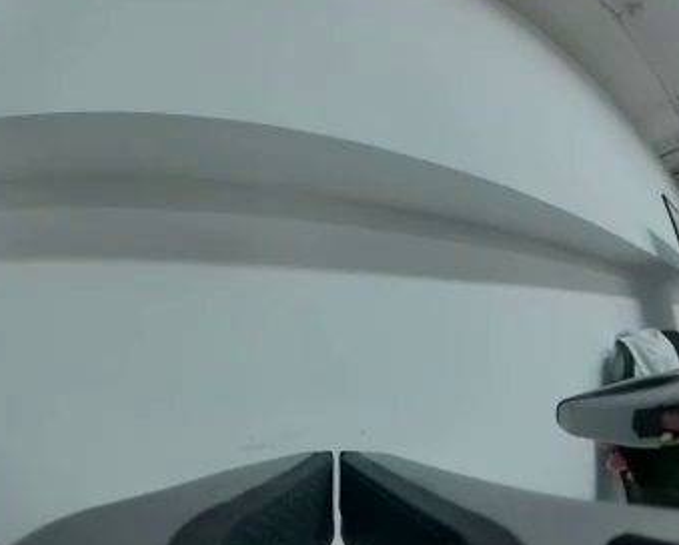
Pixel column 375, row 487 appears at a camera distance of 3.1 inches.
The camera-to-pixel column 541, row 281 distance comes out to 32.4 inches.
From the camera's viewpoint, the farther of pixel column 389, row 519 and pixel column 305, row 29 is pixel column 305, row 29.
